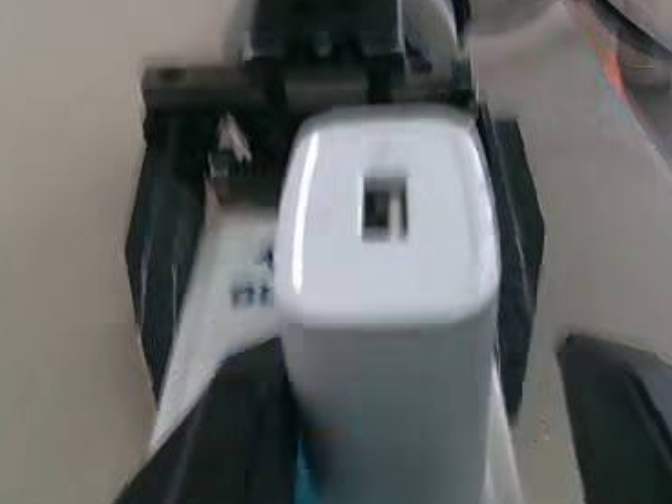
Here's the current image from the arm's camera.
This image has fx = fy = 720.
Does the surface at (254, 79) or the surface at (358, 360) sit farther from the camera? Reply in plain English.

From the camera's viewpoint, the farther of the surface at (254, 79) and the surface at (358, 360) is the surface at (254, 79).

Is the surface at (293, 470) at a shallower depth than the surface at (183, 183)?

Yes

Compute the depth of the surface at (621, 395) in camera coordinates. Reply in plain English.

The distance from the camera to the surface at (621, 395) is 8.2 cm.

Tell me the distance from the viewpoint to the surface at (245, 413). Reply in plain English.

In this image, the depth of the surface at (245, 413) is roughly 8.2 cm.

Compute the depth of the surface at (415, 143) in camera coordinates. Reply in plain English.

Looking through the camera, the surface at (415, 143) is about 9.9 cm away.

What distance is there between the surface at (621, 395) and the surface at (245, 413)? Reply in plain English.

The real-world distance between the surface at (621, 395) and the surface at (245, 413) is approximately 4.4 cm.

